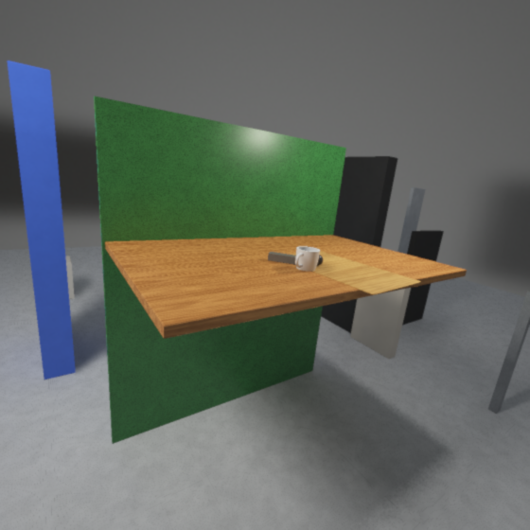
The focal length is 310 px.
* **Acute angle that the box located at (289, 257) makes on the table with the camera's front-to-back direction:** 76 deg
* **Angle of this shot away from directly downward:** 75 deg
